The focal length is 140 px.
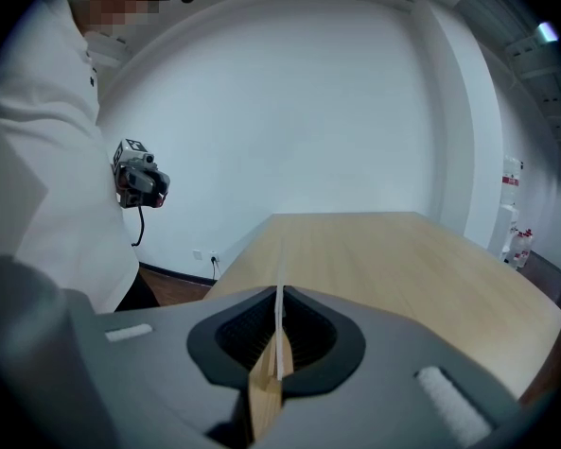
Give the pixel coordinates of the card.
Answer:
(279, 294)

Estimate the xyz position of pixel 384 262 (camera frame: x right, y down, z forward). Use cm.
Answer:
(31.1, 11.6, 36.8)

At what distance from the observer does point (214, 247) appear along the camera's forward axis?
1136 mm

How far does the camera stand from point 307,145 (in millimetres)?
767

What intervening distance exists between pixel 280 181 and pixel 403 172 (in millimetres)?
802

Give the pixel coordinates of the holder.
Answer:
(265, 398)

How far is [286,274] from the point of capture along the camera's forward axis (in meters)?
0.38

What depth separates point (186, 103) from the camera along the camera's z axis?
75.3cm

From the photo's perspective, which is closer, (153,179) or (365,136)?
(153,179)

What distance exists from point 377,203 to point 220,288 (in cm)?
95.6

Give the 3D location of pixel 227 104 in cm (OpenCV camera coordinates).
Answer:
(-35.3, -79.5, 73.9)

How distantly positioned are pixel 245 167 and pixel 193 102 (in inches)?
26.81

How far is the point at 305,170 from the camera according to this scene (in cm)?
82.2

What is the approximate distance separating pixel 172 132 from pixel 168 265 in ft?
4.42

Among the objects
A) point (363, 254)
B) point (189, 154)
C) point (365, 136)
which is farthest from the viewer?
point (189, 154)

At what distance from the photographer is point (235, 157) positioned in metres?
0.86

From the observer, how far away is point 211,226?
107.0 centimetres

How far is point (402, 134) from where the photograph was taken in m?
0.63

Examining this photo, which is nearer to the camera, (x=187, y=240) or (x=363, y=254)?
(x=363, y=254)
